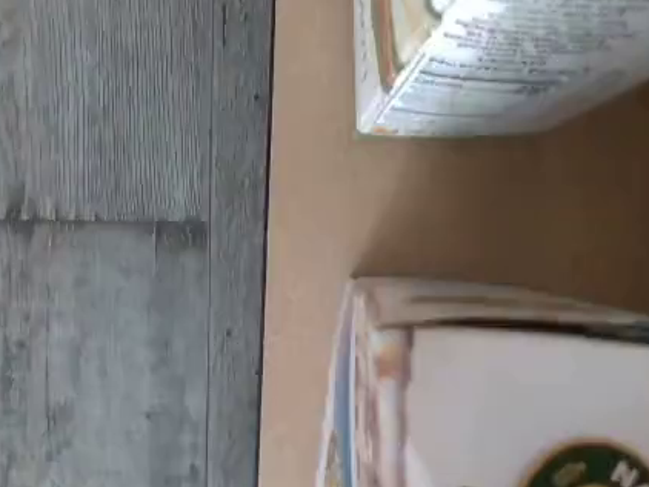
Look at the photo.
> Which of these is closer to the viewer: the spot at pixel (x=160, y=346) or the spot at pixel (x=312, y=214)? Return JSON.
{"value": "spot at pixel (x=312, y=214)"}
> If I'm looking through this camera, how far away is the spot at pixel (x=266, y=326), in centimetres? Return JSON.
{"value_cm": 31.6}
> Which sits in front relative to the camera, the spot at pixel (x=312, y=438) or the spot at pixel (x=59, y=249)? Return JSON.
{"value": "spot at pixel (x=312, y=438)"}
